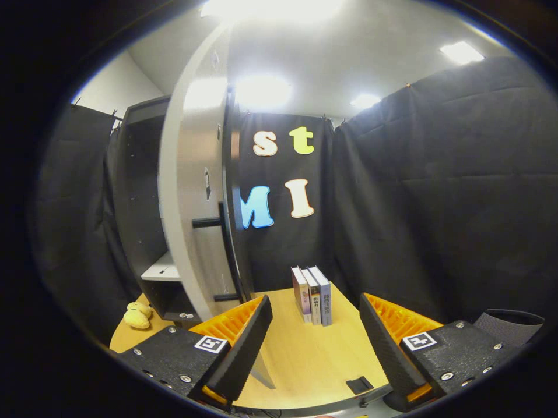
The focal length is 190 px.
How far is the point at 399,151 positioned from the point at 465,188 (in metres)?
0.374

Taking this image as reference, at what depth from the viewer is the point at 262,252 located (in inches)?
49.66

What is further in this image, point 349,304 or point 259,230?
point 259,230

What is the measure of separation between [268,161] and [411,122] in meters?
0.940

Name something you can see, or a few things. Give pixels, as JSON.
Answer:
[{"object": "dark mesh bin", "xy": [508, 325]}, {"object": "yellow plush toy", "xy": [137, 315]}, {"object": "dark bar handle", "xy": [228, 247]}, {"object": "cabinet", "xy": [141, 191]}, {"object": "wooden table", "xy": [313, 360]}, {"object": "small black clip", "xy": [359, 384]}]

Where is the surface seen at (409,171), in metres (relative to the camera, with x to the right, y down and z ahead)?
(0.530, -0.187, 0.626)

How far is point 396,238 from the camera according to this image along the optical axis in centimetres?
73.6

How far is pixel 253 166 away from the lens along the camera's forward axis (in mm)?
1256

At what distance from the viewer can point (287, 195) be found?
1291 mm

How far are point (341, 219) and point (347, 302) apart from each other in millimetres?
671

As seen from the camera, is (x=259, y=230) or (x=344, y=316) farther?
(x=259, y=230)

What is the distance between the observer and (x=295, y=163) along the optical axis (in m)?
1.297

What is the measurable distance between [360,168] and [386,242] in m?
0.512

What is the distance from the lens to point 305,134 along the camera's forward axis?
1303mm

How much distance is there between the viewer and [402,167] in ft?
2.185

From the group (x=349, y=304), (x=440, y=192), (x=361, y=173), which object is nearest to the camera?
(x=440, y=192)

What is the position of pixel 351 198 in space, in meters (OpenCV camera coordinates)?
(0.448, -0.079, 1.112)

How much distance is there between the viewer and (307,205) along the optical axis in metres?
1.308
